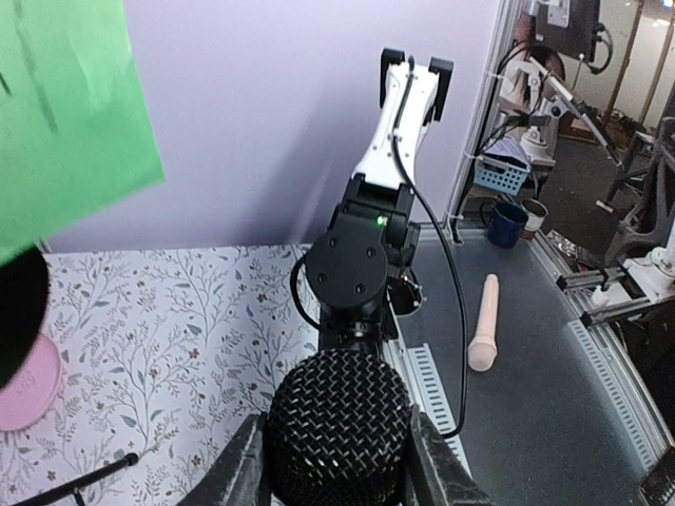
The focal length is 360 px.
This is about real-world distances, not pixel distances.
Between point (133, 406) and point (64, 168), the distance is 21 inches.
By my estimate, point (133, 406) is 18 inches from the camera.
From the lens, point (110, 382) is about 19 inches away.
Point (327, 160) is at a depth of 28 inches.
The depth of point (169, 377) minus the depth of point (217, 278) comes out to -7 inches.
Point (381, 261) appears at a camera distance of 10 inches.
